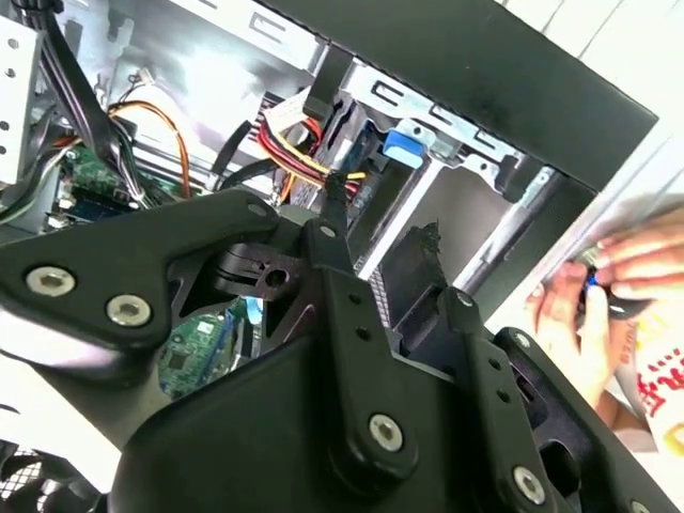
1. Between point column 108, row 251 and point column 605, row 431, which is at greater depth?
Point column 605, row 431.
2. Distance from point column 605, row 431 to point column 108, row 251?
About 10.9 cm.
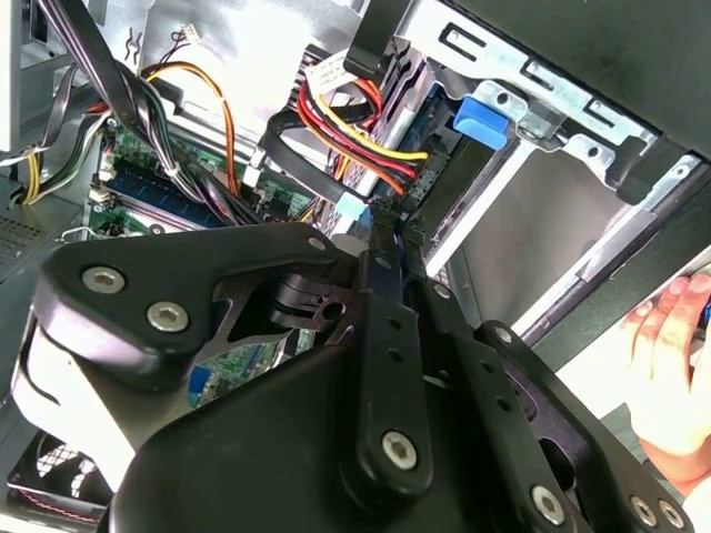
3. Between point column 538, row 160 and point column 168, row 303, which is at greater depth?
Point column 538, row 160.
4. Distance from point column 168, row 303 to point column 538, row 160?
About 22.6 cm.
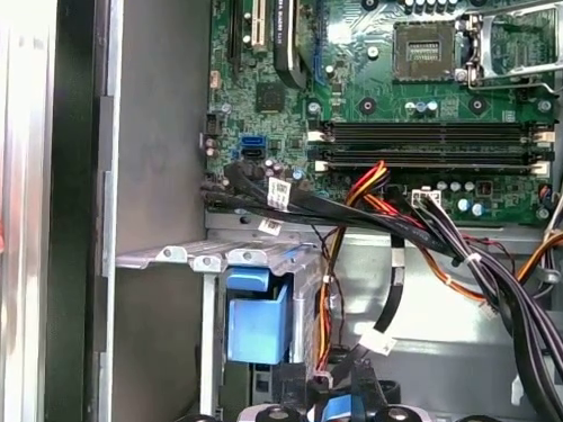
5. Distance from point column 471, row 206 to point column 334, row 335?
About 13.5 cm.
